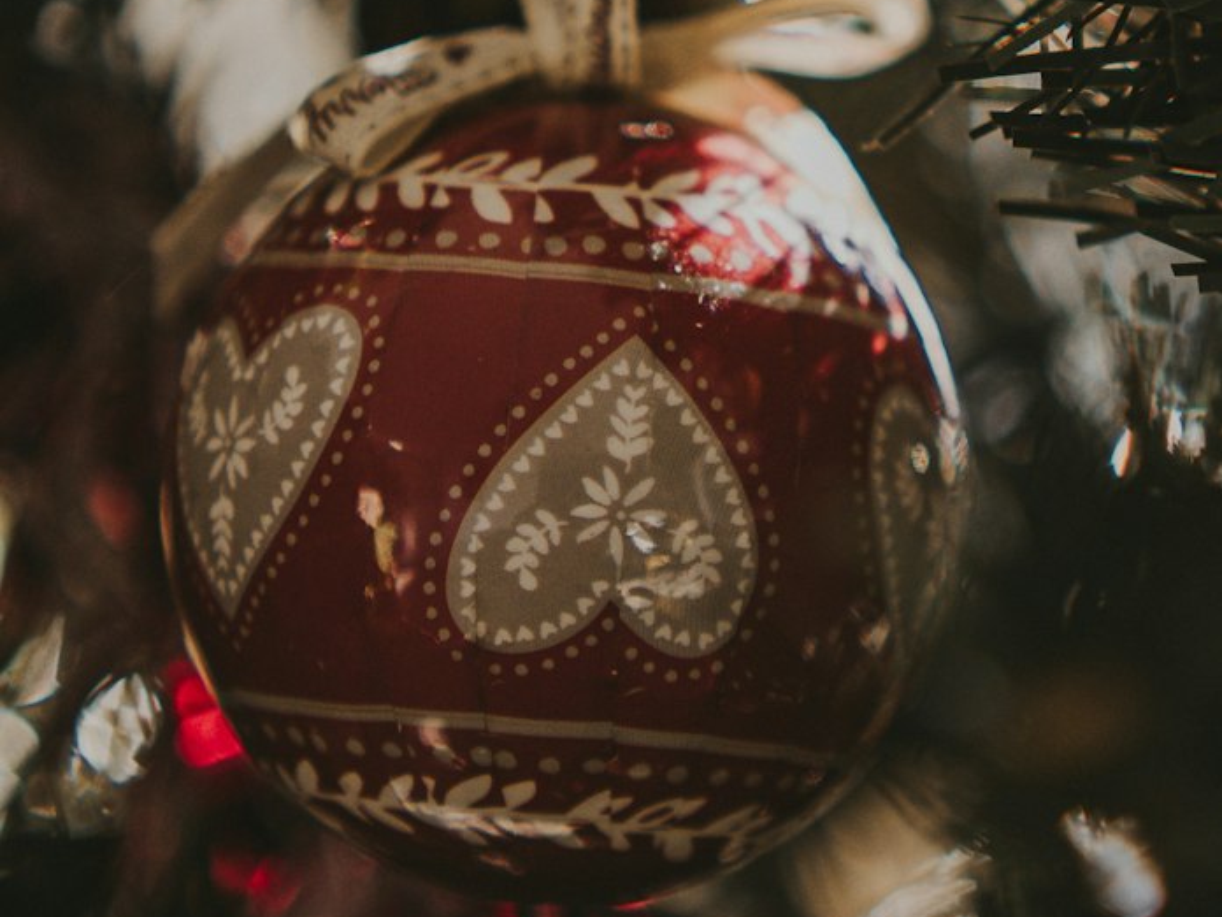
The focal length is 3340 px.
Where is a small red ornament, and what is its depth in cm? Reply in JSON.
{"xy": [564, 498], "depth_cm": 29.5}
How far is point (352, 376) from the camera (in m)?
0.301
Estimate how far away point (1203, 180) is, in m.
0.272
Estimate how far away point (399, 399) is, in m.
0.299
